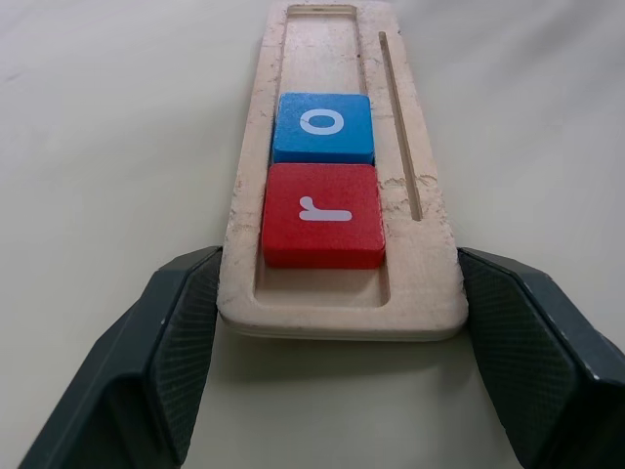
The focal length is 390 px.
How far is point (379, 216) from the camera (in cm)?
9.9
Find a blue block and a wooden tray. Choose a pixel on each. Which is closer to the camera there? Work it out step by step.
Blue block: pixel (319, 127), depth ≈ 11.8 cm
Wooden tray: pixel (322, 46), depth ≈ 16.7 cm
Compare the depths: 11.8 < 16.7
Closer: blue block
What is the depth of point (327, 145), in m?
0.113
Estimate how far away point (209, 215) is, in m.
0.121
